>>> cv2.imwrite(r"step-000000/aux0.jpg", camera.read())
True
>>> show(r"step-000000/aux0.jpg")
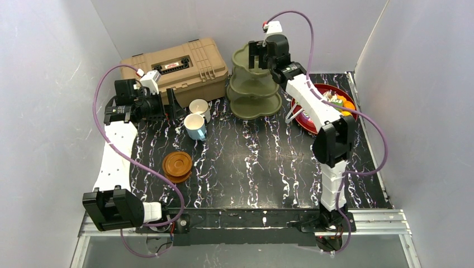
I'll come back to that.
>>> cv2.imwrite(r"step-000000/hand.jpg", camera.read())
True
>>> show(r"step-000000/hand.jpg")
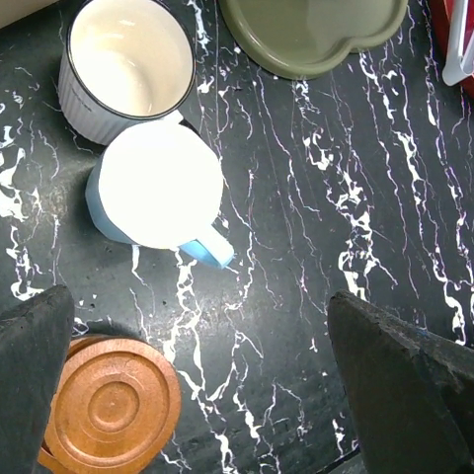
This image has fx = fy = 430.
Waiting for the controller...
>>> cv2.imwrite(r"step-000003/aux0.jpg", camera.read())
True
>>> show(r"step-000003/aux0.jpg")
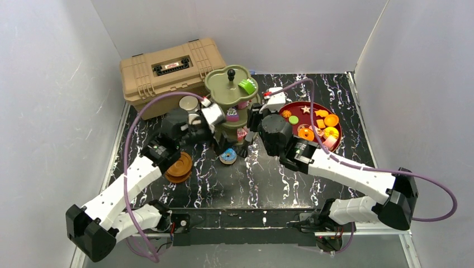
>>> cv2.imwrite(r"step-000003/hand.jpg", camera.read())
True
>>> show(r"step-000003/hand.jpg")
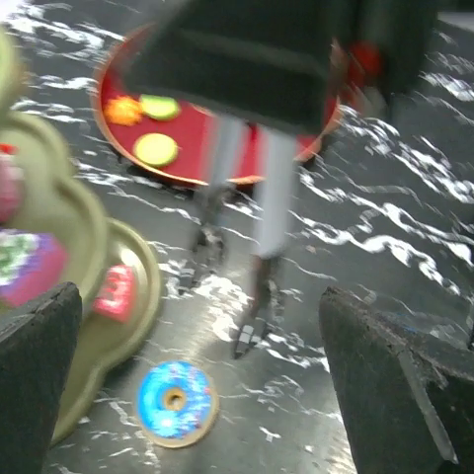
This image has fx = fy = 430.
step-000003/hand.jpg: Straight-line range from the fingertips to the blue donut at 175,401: 0.244 metres.
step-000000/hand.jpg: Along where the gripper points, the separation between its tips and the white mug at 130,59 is 0.205 metres.
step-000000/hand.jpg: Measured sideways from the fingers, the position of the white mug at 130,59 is 0.050 metres left.
